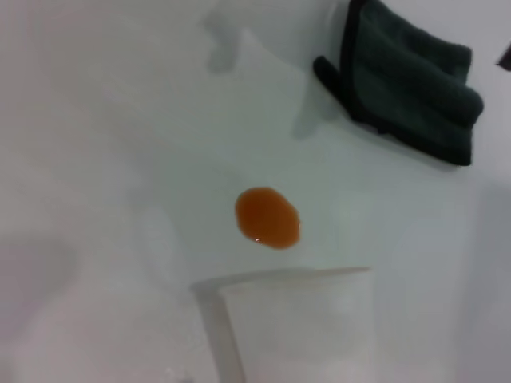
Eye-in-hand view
If the wrist camera were aimed at the stain, which way should it pan to aim at the rag, right or left?
Options: left | right
-> right
In the camera's image, would moving the stain straight to the right head it toward the rag?
Options: no | yes
-> yes
If this picture were rotated 90 degrees counterclockwise, which of the stain or the rag would be further left?
Options: the stain | the rag
-> the rag
